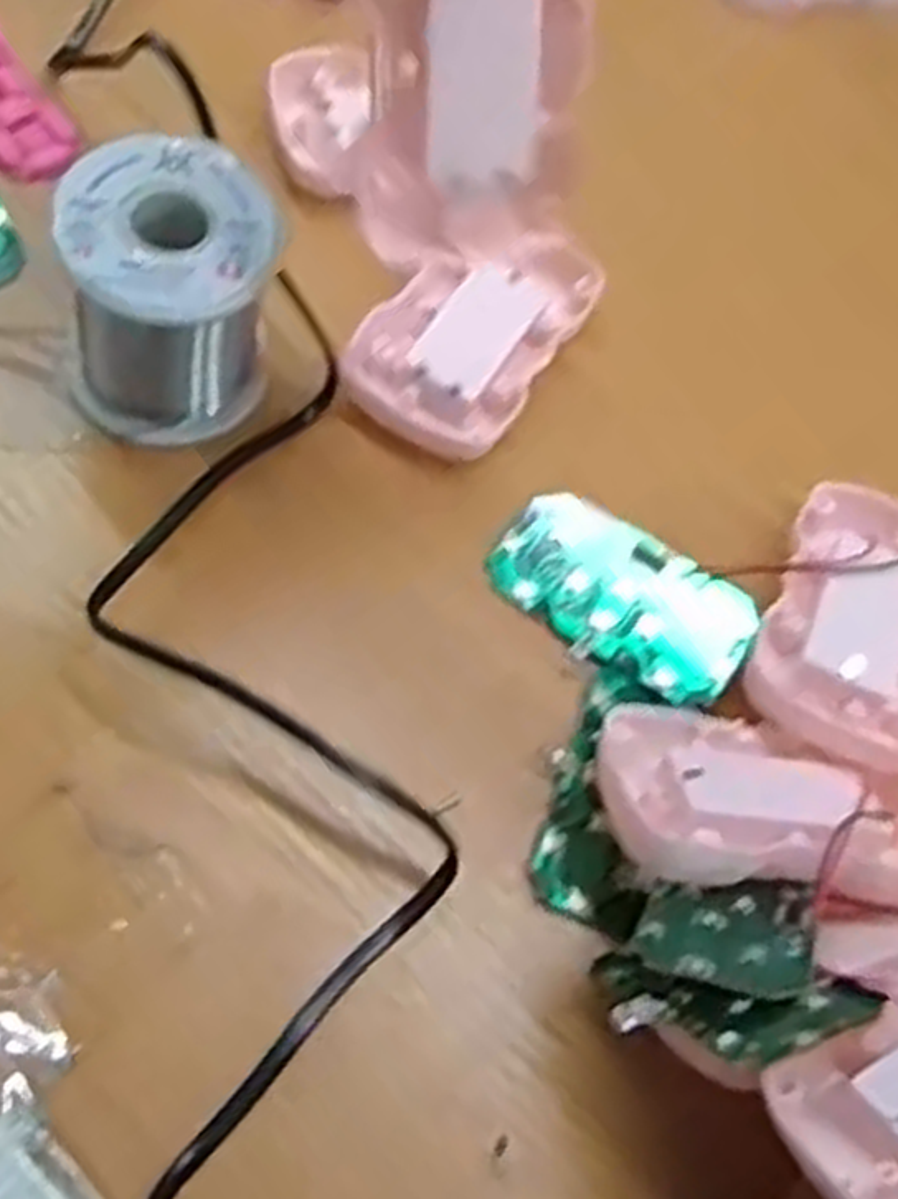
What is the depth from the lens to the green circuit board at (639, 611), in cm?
37.3
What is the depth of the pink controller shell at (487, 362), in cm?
40.9
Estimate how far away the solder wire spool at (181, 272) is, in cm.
37.4
